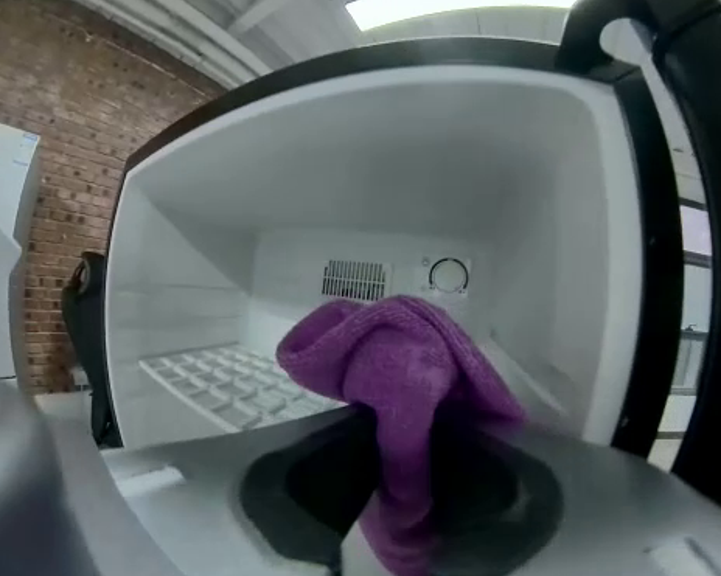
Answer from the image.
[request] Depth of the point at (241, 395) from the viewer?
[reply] 184 mm
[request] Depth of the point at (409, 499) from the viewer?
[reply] 83 mm
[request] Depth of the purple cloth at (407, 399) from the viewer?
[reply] 83 mm
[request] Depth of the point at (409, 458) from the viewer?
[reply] 82 mm
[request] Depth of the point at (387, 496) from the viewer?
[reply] 87 mm
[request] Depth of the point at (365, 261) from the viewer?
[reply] 292 mm
